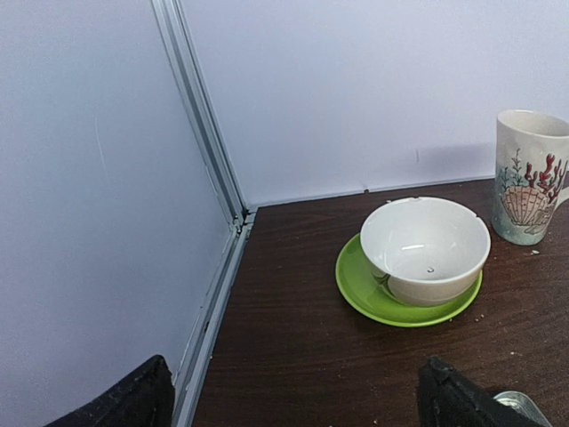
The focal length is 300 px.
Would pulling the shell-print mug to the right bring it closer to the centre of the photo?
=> no
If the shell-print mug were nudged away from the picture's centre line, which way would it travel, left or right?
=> right
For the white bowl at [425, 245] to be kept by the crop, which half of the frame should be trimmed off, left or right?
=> left
